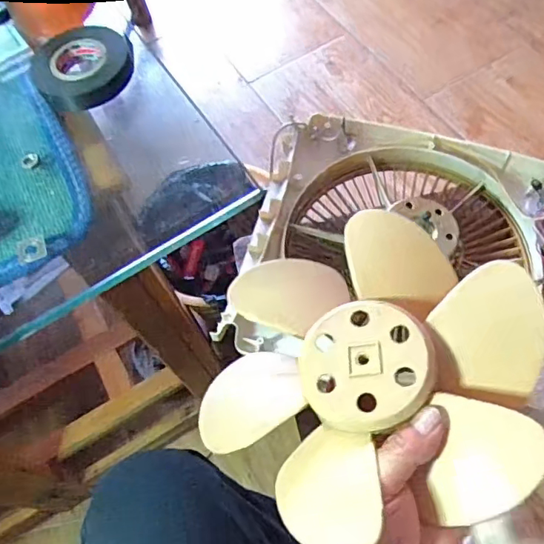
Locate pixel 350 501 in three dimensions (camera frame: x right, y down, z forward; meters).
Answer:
(0.046, 0.134, 0.308)

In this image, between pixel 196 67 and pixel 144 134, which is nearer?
pixel 144 134

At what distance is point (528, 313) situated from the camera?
33.9cm

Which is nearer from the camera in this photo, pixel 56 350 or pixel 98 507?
pixel 98 507

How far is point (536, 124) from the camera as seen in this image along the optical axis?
1.192 metres

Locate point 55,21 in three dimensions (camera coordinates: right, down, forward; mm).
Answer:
(-172, -200, 421)

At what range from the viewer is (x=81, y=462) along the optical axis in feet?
2.762

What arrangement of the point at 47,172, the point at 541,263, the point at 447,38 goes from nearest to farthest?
1. the point at 47,172
2. the point at 541,263
3. the point at 447,38

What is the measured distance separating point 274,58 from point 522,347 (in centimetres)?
119.3

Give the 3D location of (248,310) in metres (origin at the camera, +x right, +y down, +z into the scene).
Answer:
(-0.017, 0.028, 0.390)

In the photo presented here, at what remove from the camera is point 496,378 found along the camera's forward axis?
342mm

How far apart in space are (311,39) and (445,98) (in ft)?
1.248

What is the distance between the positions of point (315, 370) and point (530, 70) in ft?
3.965

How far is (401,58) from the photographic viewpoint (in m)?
1.318

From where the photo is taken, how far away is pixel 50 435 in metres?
0.993

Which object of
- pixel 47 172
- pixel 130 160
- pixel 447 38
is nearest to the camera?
pixel 47 172

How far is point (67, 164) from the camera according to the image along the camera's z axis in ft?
1.187

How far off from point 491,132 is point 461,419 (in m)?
1.024

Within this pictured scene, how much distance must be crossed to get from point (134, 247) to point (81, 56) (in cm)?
14.9

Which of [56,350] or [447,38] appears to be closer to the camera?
[56,350]

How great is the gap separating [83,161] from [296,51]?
1.121m

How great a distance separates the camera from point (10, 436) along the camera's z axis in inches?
35.46

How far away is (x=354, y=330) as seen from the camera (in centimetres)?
36.4
